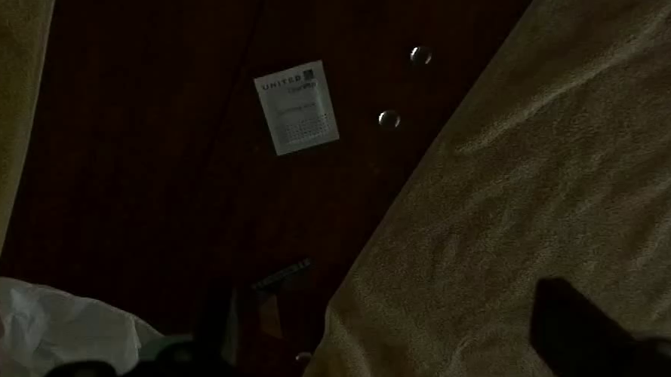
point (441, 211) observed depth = 0.600m
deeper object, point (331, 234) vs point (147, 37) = point (331, 234)
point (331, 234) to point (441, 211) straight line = 0.119m
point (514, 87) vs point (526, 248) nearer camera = point (514, 87)
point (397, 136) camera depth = 0.556m
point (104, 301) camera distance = 0.600m
